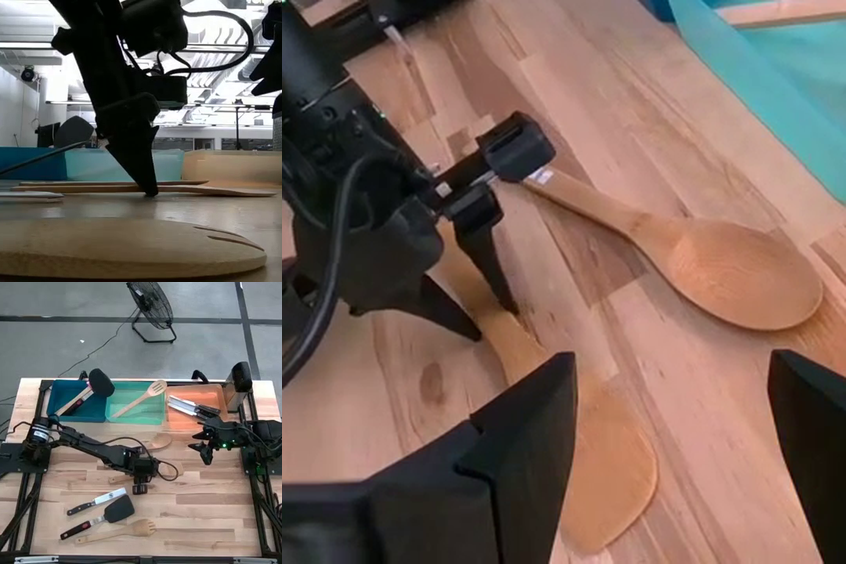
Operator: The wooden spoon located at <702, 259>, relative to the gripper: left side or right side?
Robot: I'd say right.
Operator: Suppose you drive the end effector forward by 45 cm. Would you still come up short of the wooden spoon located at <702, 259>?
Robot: No.
